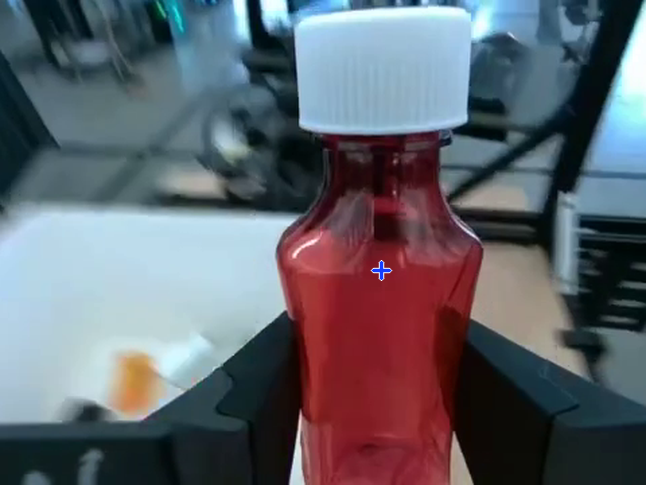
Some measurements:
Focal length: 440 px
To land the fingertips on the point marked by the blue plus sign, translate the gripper 0.000 m right, 0.025 m up and 0.024 m back.
